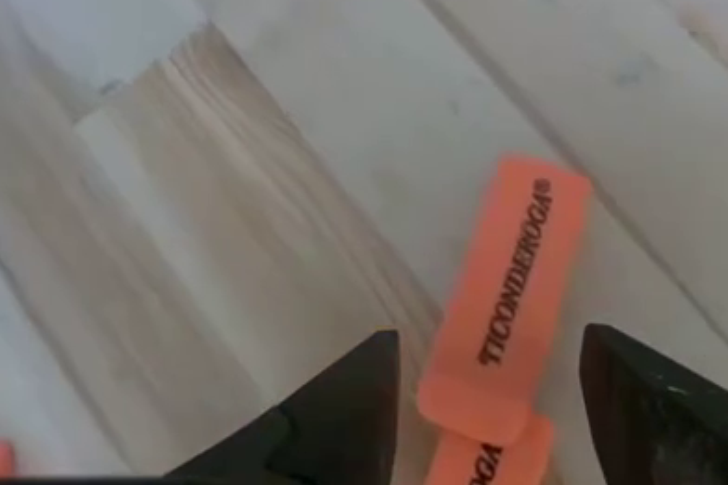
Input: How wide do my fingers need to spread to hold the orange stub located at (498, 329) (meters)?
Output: 0.021 m
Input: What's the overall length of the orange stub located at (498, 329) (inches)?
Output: 2.3 in
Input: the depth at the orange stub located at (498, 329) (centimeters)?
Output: 11.6 cm
